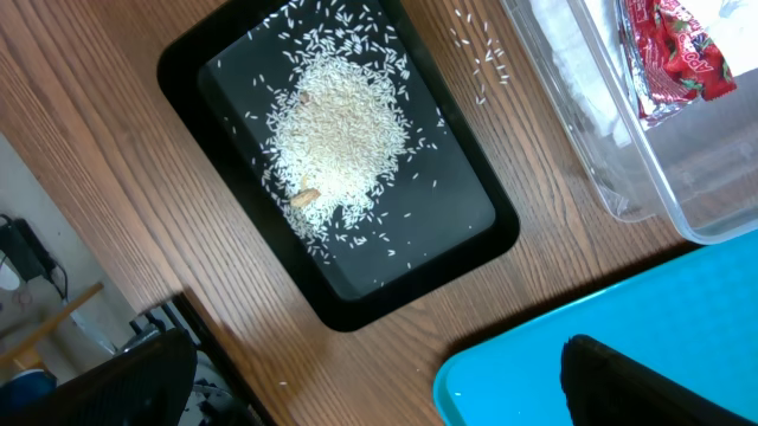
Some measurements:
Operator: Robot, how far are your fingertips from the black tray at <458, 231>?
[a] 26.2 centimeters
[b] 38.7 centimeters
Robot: a
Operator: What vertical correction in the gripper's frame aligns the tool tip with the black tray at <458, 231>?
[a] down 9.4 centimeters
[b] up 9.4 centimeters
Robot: a
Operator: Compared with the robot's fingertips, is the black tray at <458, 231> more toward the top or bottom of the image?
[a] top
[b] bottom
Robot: a
